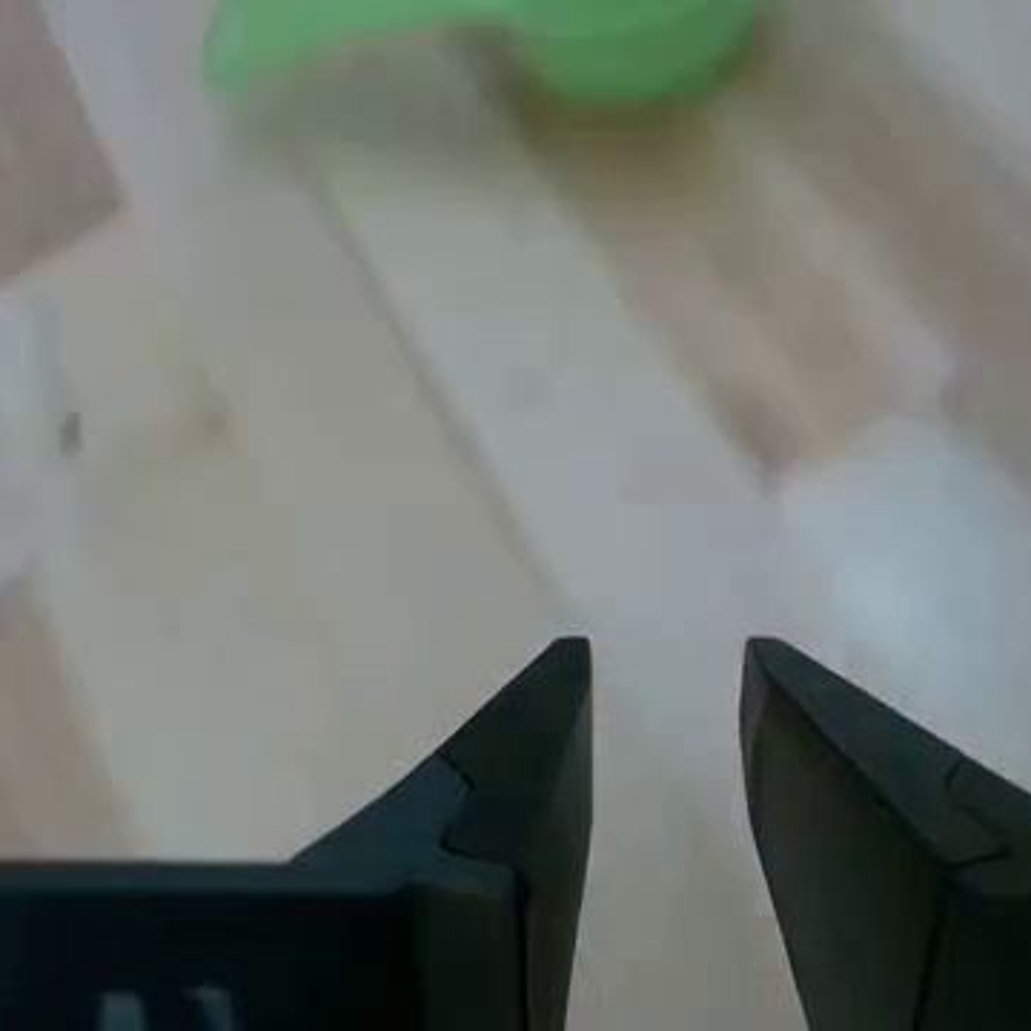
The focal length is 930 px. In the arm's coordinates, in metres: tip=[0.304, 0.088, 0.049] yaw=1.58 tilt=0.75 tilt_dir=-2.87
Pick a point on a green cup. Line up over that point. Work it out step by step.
Green cup: at (617, 52)
Where the gripper would land: (722, 745)
Gap right in the image ~ -0.013 m
Gap up in the image ~ 0.135 m
Image right, in the arm's axes = (cos(yaw), sin(yaw)) = (cos(1.58), sin(1.58)) = (-0.009, 1.000)
Image up, in the arm's axes = (-sin(yaw), cos(yaw)) = (-1.000, -0.009)
Move = gap right * image right + gap up * image up = -0.013 * (-0.009, 1.000) + 0.135 * (-1.000, -0.009) = (-0.135, -0.014) m
Target = tip + move = (0.304, 0.088) + (-0.135, -0.014) = (0.169, 0.074) m
Distance to move = sqrt((-0.135)**2 + (-0.014)**2) = 0.136 m
Lined up before moving (within 0.02 m)? 0.136 >= 0.02, so no
